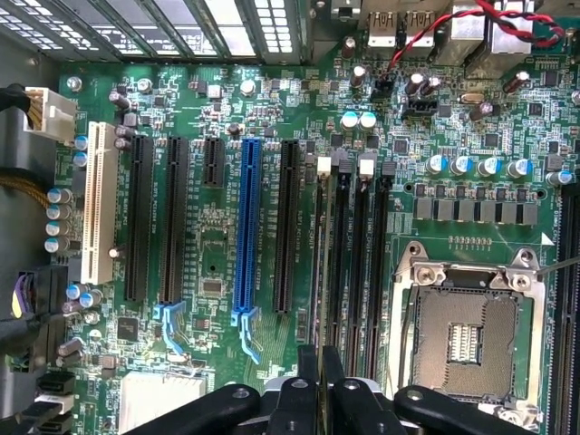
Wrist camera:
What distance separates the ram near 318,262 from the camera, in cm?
19.2 centimeters

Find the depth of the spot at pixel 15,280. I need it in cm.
18.8 centimeters

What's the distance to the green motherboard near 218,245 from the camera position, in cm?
19.8 centimeters

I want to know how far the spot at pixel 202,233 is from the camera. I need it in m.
0.198 meters

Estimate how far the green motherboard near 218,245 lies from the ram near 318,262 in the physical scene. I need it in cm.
5.6 centimeters

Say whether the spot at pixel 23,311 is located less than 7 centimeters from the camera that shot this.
nope

